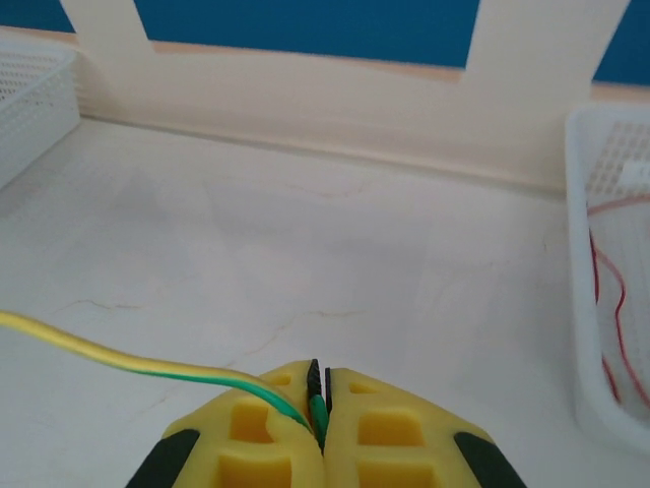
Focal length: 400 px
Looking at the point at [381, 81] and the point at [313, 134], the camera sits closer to the point at [381, 81].
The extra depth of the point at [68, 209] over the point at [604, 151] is 0.093 meters.
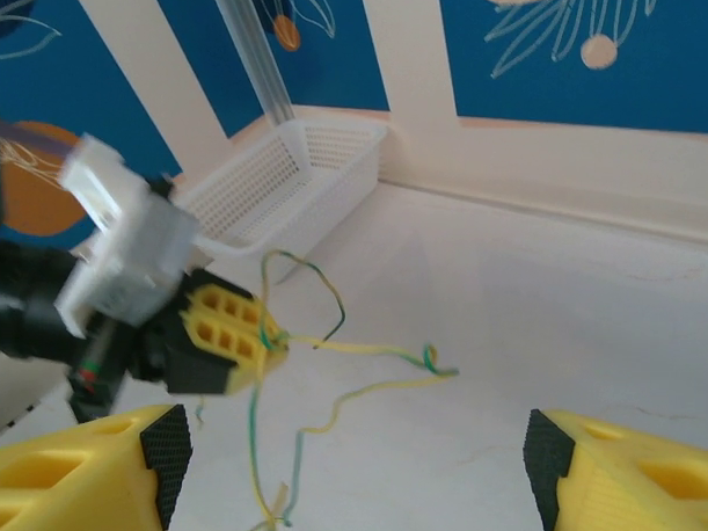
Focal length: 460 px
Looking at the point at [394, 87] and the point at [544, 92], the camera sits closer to the point at [544, 92].
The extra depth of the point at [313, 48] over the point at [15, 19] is 0.174 meters.
